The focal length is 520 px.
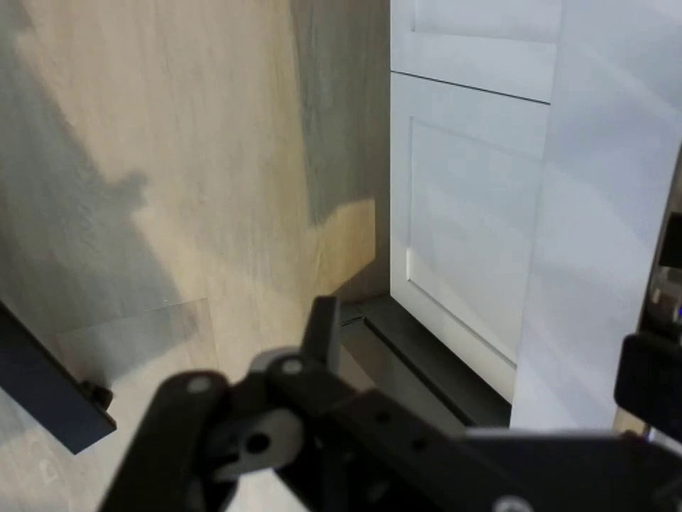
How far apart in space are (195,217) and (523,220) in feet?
1.614

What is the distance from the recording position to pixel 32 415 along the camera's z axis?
29.50 inches

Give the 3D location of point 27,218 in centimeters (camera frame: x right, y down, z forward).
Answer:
(-41.3, -4.9, 72.2)

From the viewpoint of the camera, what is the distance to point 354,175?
0.906 m

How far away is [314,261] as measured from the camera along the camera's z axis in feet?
3.075

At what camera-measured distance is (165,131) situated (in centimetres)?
75.2

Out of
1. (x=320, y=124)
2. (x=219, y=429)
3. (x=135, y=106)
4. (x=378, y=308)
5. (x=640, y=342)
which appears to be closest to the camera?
(x=219, y=429)

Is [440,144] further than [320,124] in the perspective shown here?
No

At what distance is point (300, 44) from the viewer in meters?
0.785

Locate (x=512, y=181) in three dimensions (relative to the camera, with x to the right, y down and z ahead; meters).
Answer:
(0.192, -0.083, 0.570)

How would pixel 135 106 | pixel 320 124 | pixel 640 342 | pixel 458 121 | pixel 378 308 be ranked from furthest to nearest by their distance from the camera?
pixel 378 308 → pixel 320 124 → pixel 135 106 → pixel 458 121 → pixel 640 342

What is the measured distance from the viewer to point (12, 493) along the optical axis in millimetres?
864

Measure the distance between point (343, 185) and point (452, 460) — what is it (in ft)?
2.759

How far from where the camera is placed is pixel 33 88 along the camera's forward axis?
67.1 cm

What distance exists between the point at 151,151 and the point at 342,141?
296 millimetres

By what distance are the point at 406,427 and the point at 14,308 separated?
81.4 cm

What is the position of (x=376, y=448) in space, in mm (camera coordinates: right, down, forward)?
(6, 31, 84)

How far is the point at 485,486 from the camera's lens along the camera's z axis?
0.071m

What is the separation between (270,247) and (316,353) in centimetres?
77.3

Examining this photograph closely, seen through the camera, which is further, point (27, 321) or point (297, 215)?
point (297, 215)

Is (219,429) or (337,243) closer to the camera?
(219,429)

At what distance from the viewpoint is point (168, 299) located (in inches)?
33.36

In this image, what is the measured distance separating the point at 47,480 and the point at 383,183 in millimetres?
743
